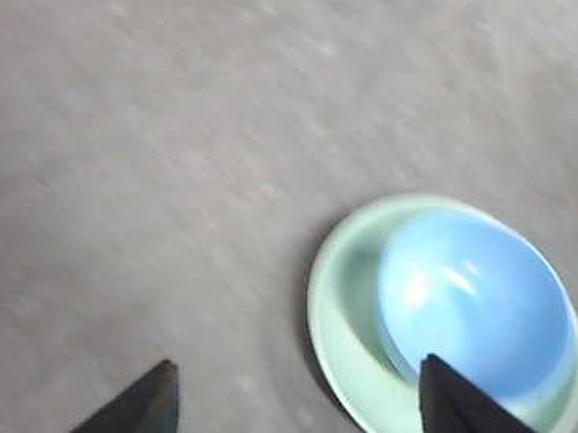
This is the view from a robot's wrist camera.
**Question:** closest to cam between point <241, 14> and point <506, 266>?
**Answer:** Looks like point <506, 266>.

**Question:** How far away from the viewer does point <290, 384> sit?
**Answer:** Its depth is about 46.5 centimeters.

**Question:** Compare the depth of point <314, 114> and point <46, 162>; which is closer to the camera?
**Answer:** Going with point <46, 162>.

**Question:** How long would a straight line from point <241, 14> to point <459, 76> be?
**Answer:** It's about 20.3 centimeters.

